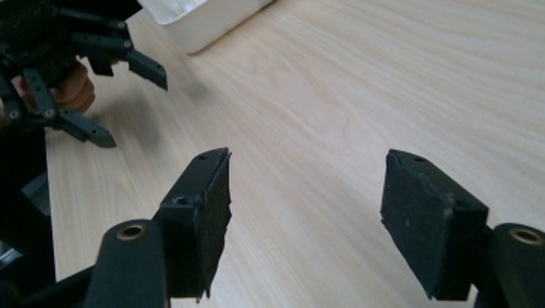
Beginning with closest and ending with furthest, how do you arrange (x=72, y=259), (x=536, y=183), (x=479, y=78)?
(x=536, y=183) → (x=479, y=78) → (x=72, y=259)

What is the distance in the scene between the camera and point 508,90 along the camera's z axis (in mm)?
210

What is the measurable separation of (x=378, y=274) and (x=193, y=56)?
319mm

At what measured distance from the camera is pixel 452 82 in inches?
9.03

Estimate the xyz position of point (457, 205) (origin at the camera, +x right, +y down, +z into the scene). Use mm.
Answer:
(39, 11, 68)

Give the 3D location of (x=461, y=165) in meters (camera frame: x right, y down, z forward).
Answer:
(0.113, 0.007, 0.193)

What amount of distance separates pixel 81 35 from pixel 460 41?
31.1 cm

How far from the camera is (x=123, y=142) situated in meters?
0.340

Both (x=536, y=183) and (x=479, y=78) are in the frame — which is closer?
(x=536, y=183)

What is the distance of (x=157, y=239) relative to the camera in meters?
0.064

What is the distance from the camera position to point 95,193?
1.010 ft

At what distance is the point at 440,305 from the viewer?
0.158 meters

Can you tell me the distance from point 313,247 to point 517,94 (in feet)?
0.534

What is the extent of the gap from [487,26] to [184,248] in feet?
0.926

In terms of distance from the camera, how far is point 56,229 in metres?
0.299

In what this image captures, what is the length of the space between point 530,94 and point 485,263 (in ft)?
0.628

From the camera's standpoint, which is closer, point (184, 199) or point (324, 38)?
point (184, 199)

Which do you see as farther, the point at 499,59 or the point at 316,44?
the point at 316,44

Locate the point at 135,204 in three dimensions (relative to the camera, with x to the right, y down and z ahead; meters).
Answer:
(-0.117, 0.043, 0.279)

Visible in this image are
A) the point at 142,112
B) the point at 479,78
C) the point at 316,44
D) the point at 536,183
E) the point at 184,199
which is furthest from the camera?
the point at 142,112

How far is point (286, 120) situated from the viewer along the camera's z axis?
269 millimetres

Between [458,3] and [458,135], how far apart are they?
0.142 meters

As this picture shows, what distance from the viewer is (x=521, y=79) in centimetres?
21.1
